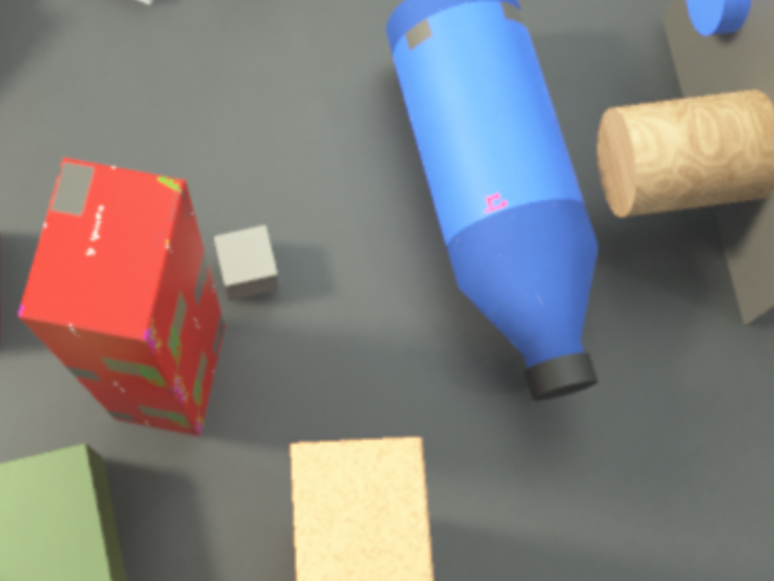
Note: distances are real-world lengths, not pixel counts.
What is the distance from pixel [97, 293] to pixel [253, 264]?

17 centimeters.

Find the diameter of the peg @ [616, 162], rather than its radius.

5 centimeters.

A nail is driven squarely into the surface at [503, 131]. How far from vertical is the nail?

3 degrees.

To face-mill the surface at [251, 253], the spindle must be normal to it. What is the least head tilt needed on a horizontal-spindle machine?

90 degrees.

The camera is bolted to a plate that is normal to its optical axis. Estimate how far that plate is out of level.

18 degrees.

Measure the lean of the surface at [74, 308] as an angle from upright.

90 degrees.

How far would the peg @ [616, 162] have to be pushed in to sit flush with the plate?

6 centimeters.

